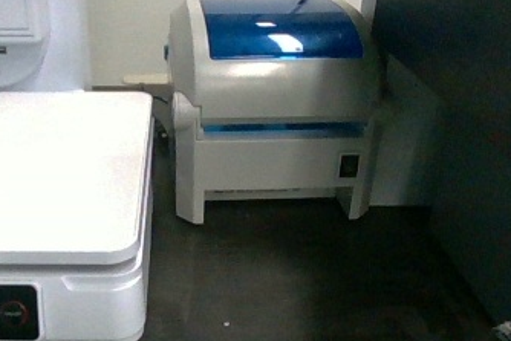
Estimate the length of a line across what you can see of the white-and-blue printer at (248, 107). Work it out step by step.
Actual size ≈ 16.5 cm
Endpoints: (173, 110), (377, 104)
Size in the image = √((377 − 173)² + (110 − 104)²) = 204 px
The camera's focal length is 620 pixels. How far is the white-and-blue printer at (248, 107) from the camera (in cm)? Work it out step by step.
Distance from the camera = focal length × actual size ÷ size in the image = 620 × 16.5 ÷ 204 = 50.1 cm
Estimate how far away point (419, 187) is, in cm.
55.7
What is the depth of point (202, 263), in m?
0.507
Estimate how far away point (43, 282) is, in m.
0.366
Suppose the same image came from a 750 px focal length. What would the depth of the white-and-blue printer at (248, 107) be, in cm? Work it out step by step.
Distance from the camera = focal length × actual size ÷ size in the image = 750 × 16.5 ÷ 204 = 60.7 cm
